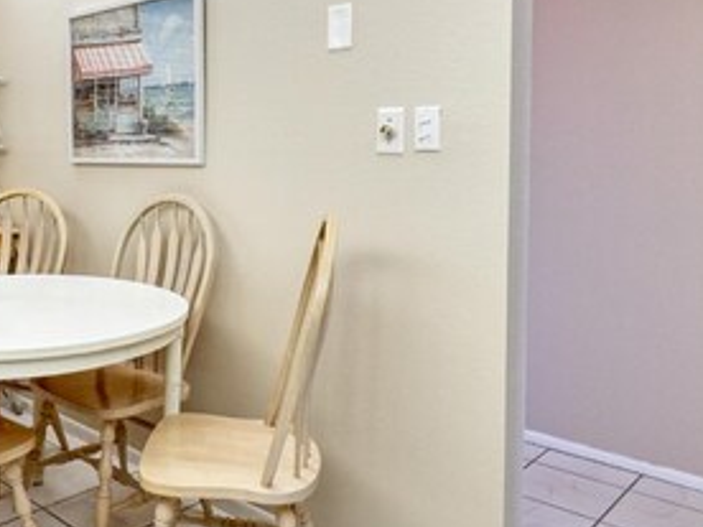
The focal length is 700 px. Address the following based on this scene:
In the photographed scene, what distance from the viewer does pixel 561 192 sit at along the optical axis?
3.11 m

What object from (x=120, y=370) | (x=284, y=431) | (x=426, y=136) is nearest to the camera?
(x=284, y=431)

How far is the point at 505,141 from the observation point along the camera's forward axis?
1785 mm

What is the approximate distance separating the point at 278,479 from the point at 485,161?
35.3 inches

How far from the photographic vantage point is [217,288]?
2384 millimetres

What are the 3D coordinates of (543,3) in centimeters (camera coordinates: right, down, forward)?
(74, -106, 301)

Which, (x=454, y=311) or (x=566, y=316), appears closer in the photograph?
(x=454, y=311)

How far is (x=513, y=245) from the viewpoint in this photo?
6.06 feet

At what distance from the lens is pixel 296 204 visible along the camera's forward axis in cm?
215

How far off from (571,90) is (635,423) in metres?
1.29

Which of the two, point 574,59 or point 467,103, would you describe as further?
point 574,59

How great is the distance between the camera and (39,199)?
262cm

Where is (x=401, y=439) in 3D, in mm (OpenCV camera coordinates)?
(105, 463, 2059)

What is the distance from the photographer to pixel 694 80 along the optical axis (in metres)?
2.80

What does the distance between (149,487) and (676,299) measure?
2.12 meters

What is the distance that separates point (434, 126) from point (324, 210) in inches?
16.2

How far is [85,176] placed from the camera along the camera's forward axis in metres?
2.74

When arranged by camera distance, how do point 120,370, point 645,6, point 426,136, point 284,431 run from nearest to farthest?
point 284,431 < point 426,136 < point 120,370 < point 645,6

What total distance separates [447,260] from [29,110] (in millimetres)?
2071

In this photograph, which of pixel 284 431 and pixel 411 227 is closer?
pixel 284 431

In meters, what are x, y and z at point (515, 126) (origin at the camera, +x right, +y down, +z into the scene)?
(0.37, -0.34, 1.80)

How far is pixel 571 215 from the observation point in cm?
311

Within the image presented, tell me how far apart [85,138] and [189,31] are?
733mm
